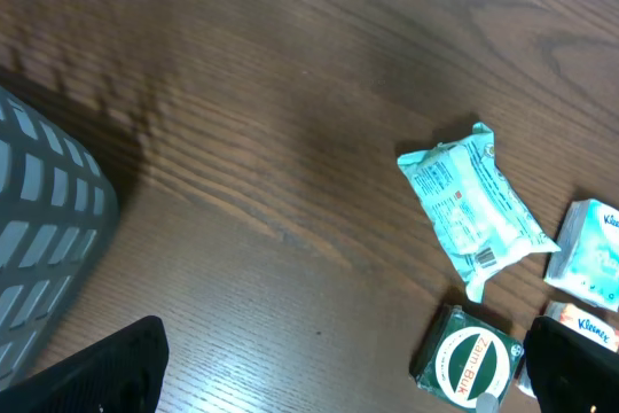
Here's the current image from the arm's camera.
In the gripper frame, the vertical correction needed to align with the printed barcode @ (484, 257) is 0.081 m down.
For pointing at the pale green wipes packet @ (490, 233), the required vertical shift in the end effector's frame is down.
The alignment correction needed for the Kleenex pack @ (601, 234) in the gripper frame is 0.200 m right and 0.073 m down.
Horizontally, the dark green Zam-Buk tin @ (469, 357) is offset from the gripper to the right.
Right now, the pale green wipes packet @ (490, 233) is 0.208 m from the gripper tips.
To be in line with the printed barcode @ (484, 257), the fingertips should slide 0.104 m right.
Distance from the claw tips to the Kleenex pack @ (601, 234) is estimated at 0.277 m.
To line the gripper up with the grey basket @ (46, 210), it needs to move 0.144 m left.
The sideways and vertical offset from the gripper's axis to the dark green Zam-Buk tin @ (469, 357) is 0.092 m right and 0.144 m down.
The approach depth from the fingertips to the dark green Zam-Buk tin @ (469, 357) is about 0.123 m.
